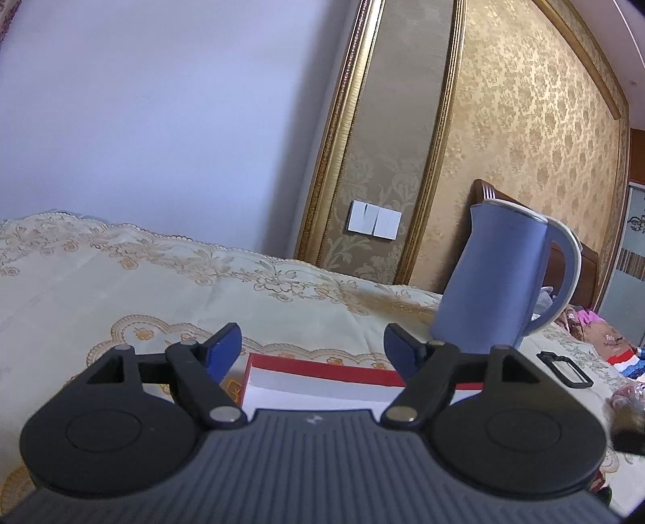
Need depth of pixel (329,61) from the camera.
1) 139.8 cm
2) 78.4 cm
2
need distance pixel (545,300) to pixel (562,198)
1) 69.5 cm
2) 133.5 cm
1
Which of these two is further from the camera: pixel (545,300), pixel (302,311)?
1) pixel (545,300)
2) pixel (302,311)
1
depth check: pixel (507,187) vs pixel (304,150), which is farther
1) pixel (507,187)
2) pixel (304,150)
1
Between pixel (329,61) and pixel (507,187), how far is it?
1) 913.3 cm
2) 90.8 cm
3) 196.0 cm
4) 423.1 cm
2
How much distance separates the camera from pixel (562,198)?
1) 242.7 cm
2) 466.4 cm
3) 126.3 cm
3
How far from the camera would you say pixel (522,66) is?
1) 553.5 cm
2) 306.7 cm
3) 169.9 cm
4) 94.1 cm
4
